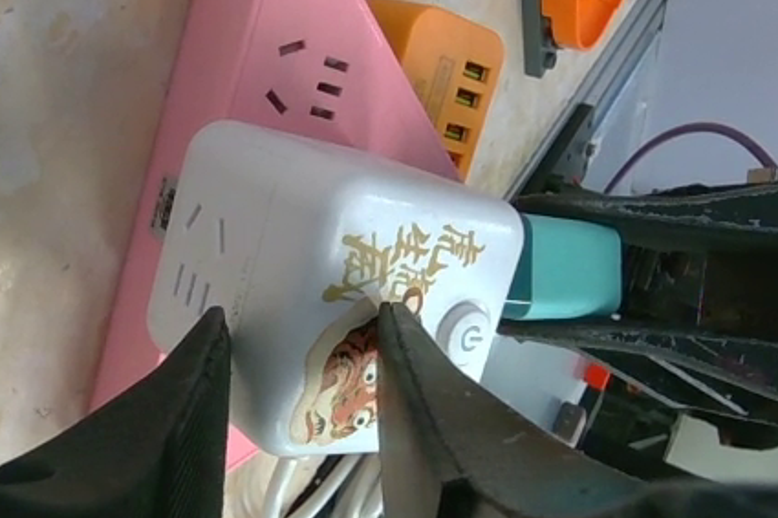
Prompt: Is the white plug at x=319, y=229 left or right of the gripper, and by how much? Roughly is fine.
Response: right by 2 mm

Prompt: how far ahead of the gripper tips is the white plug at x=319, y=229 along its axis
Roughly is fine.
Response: 7 mm

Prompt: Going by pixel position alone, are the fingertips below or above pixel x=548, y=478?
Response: above

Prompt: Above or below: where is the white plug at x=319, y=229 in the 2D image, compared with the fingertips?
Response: above

